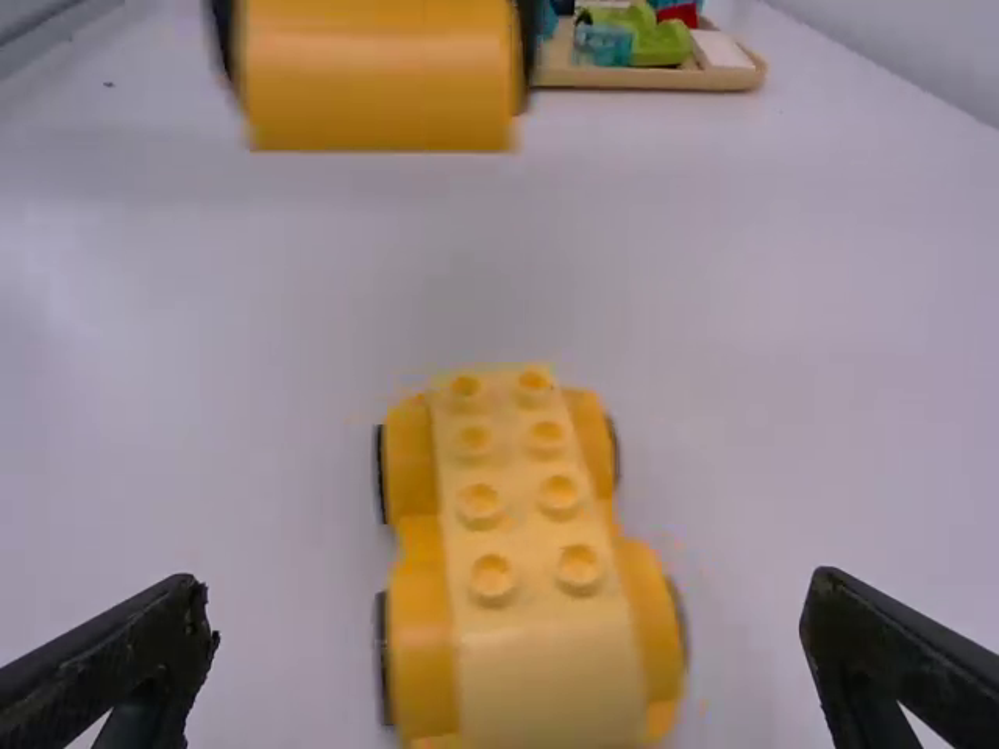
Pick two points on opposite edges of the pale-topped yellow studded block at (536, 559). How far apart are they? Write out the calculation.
Physical size ≈ 3.3 cm
Edges: (447, 568), (613, 552)
Size in the image = √((613 - 447)² + (568 - 552)²) = 167 px
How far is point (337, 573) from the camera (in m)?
0.156
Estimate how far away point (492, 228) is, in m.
0.288
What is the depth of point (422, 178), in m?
0.324
